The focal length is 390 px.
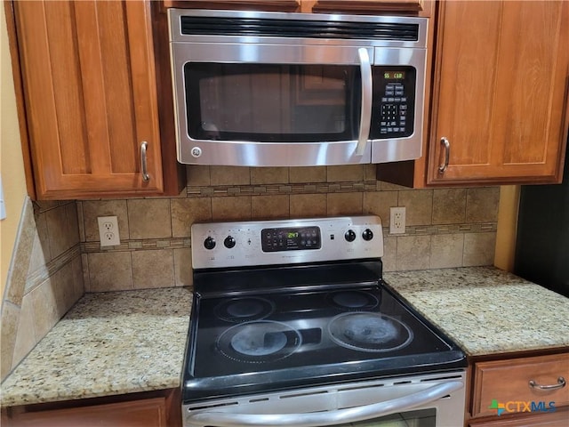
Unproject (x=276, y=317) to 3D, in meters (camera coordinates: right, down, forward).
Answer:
(-0.03, 0.35, 1.31)

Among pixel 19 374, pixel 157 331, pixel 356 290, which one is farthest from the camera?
pixel 356 290

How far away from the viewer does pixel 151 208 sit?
1.46 m

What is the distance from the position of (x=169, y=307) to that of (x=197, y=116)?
26.5 inches

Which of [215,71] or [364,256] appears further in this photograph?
[364,256]

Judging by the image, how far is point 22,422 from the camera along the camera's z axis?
3.07 ft

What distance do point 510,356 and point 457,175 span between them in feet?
1.84

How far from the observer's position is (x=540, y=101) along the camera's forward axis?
128 cm

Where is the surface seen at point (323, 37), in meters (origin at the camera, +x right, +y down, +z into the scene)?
(0.11, -0.48, 1.07)

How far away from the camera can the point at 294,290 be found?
1497mm

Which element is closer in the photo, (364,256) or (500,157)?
(500,157)

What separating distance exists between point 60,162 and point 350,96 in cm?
84

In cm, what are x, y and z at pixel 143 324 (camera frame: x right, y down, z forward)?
(-44, 35, 123)

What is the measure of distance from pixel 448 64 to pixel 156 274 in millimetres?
1255

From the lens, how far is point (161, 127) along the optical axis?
112cm

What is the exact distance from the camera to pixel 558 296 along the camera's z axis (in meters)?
1.39

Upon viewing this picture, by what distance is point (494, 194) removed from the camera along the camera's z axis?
1661 mm

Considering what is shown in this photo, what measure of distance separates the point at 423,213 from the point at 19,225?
4.65 ft

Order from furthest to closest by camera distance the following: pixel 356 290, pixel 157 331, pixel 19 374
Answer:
pixel 356 290, pixel 157 331, pixel 19 374

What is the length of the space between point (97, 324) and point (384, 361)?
880 millimetres

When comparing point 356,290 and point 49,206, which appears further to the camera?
point 356,290

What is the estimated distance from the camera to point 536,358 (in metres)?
1.11

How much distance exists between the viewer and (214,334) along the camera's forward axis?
3.91ft
